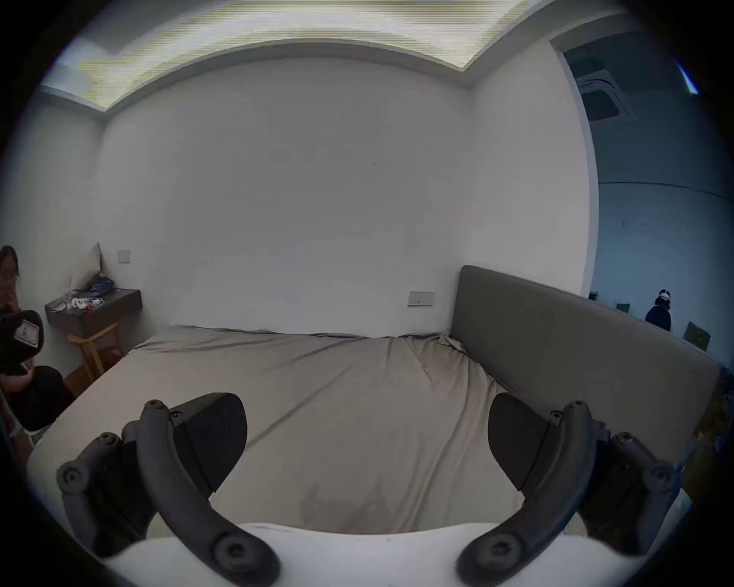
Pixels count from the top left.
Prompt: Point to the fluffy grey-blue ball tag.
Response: not found

Prompt: Is the separation between the surface at <203, 189> and the camera under 84 in?
Response: yep

Prompt: Where in the image do you see the tan sheet, and how far from the camera (in inches)?
Response: <337, 398>, 30.3 in

